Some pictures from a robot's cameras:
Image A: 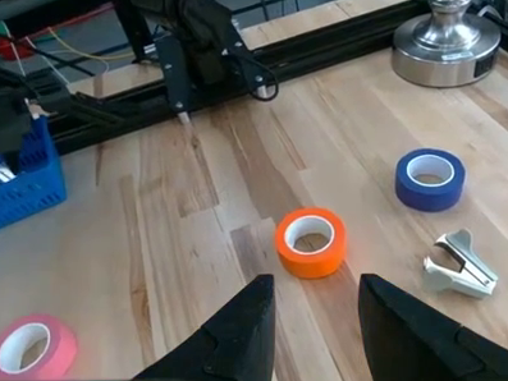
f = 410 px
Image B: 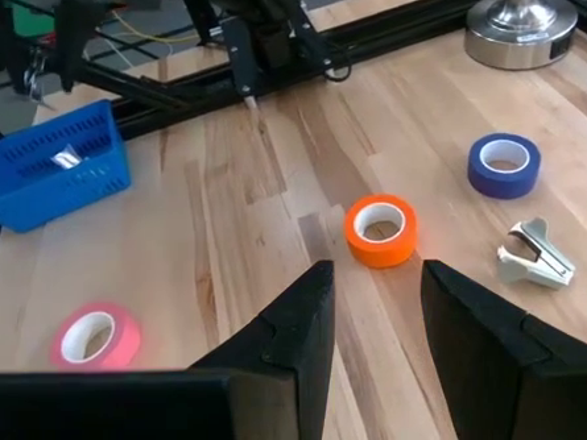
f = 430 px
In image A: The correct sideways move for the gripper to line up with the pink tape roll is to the left.
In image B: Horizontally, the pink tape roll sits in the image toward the left.
